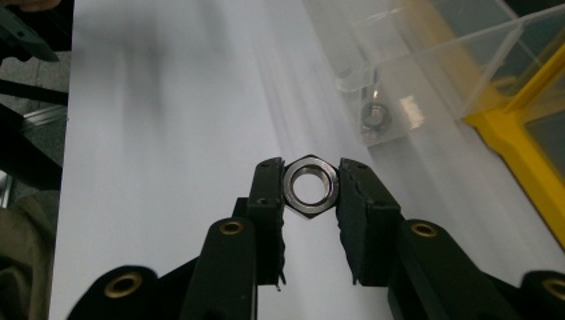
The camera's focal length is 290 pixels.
**What distance is point column 71, row 142 from the camera at? I need it in centimetres. A rough figure will do.**
27 cm

**How far off is point column 448, row 228 from whoever took this picture? I need it in centimetres. A rough figure will do.**
19 cm

**Point to a steel hex nut, then give the depth in centimetres.**
column 308, row 186, 21 cm

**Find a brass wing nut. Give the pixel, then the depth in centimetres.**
Brass wing nut not visible

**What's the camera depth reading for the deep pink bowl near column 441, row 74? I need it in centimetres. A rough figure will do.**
Deep pink bowl not found

